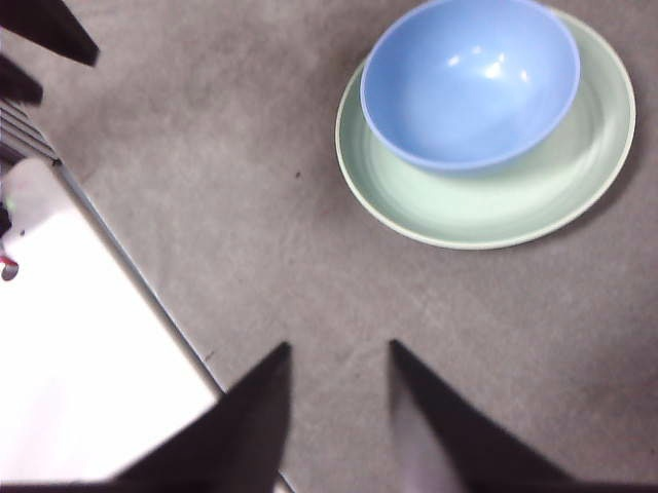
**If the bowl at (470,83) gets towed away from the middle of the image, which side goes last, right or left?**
Left.

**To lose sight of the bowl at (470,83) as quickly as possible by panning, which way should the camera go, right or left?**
Left.

